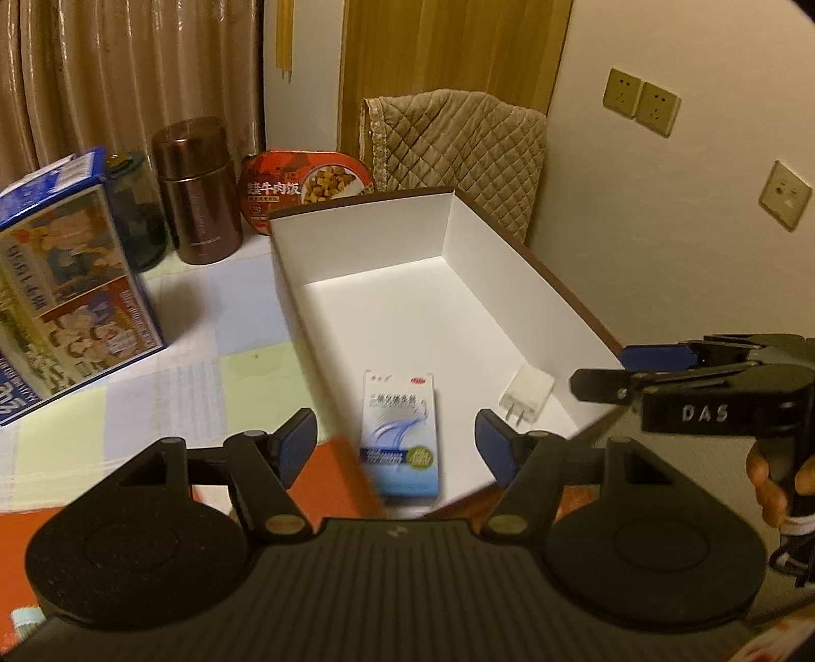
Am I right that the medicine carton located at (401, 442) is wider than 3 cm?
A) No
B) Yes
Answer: B
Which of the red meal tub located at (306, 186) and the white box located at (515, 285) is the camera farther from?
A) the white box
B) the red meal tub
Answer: B
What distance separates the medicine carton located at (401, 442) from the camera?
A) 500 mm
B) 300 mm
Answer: B
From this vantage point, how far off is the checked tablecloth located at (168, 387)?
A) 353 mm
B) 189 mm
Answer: A
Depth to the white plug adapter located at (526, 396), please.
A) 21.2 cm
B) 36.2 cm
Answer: B
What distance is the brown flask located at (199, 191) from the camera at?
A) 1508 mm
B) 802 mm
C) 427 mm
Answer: C
